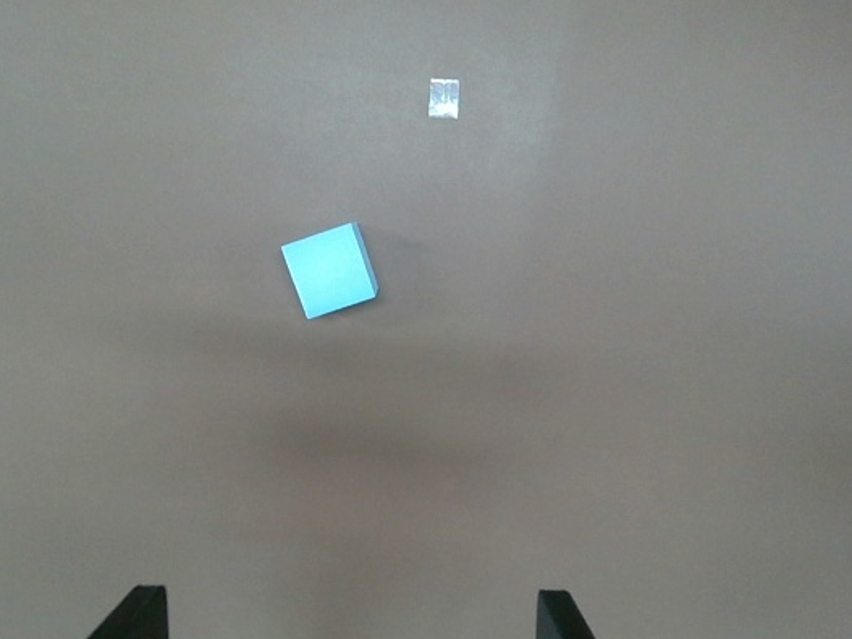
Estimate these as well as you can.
In the image from the wrist camera, what shift lines the gripper up on the blue block (cm)?

Move the gripper 4.1 centimetres to the left and 10.9 centimetres up.

Is the gripper going to be short of the blue block even after moving 70 centimetres in the direction it points?

No.

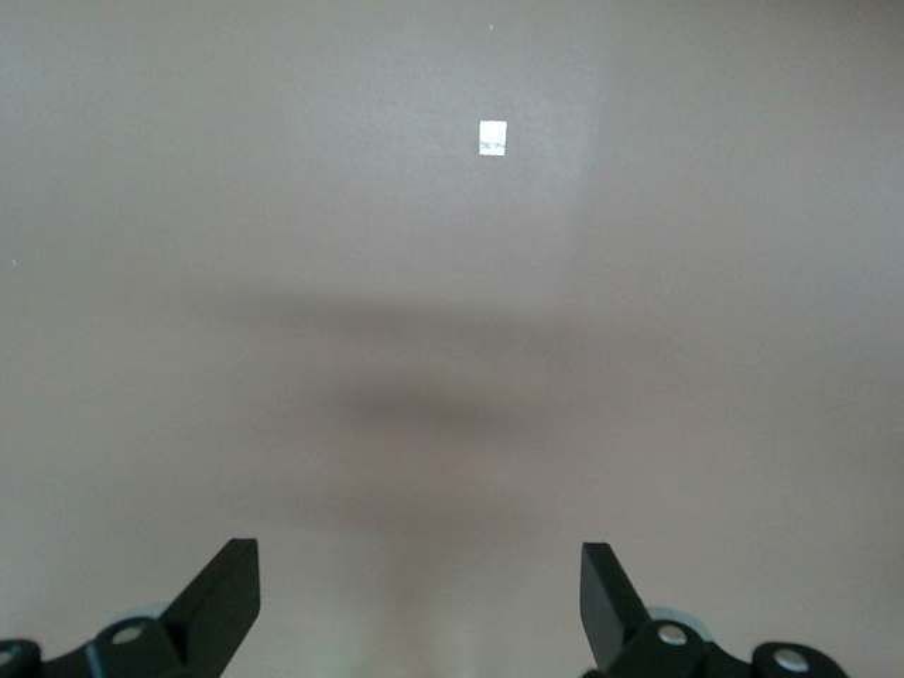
In the image from the wrist camera, what shift lines the gripper up on the small pale scrap (cm)?

Move the gripper 4.1 centimetres to the right and 23.1 centimetres up.

Is the gripper going to be short of the small pale scrap even after moving 70 centimetres in the direction it points?

No.

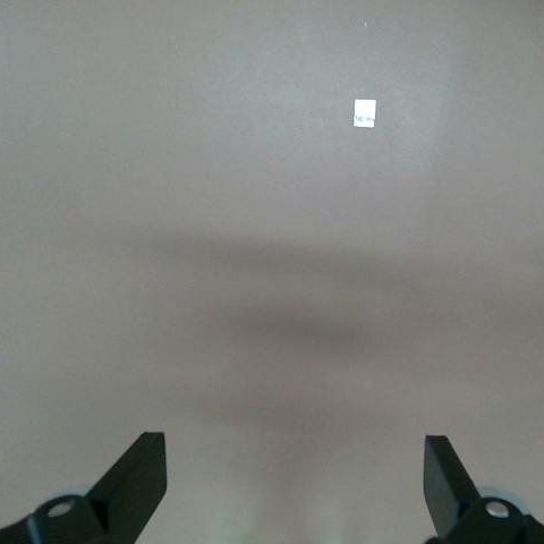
In the image from the wrist camera, what shift lines the gripper up on the small pale scrap (cm)?

Move the gripper 5.5 centimetres to the right and 22.5 centimetres up.

Is the gripper going to be short of the small pale scrap even after moving 80 centimetres in the direction it points?

No.

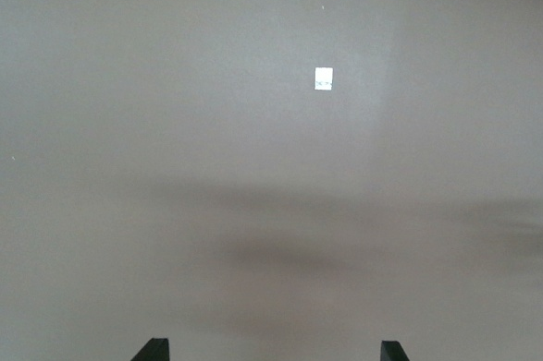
In the image from the wrist camera, what shift lines the gripper up on the small pale scrap at (324, 74) (cm)?

Move the gripper 4.5 centimetres to the right and 22.6 centimetres up.

Is the gripper going to be short of the small pale scrap at (324, 74) even after moving 50 centimetres in the direction it points?

No.

